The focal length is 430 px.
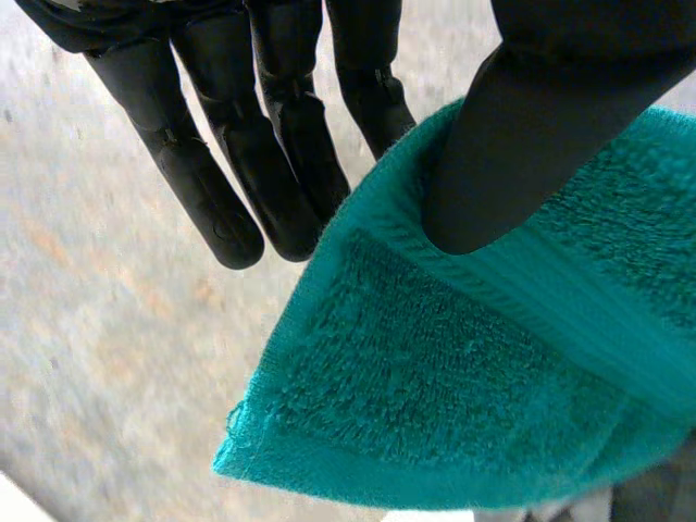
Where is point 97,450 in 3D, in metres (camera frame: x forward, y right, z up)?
(0.539, -0.321, -0.238)

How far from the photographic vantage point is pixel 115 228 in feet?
1.821

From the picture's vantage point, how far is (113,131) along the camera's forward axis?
22.04 inches

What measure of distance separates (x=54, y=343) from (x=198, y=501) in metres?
0.276

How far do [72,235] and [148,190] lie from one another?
0.110 m

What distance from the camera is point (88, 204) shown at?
0.550 m

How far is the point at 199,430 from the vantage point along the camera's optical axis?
56.2 centimetres

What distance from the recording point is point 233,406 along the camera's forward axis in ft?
1.872

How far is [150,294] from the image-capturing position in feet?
1.835

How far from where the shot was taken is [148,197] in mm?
563

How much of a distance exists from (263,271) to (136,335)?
0.602ft

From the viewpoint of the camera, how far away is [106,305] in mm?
549

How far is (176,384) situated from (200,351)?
52 millimetres

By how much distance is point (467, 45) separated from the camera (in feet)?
2.199

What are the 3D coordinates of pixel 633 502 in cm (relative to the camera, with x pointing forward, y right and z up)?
(33.7, 22.7, -19.0)

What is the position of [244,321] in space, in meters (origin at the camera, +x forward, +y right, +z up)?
(0.578, -0.142, -0.077)

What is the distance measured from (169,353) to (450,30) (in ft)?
2.082

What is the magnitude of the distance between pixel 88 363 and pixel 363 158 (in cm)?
46.0
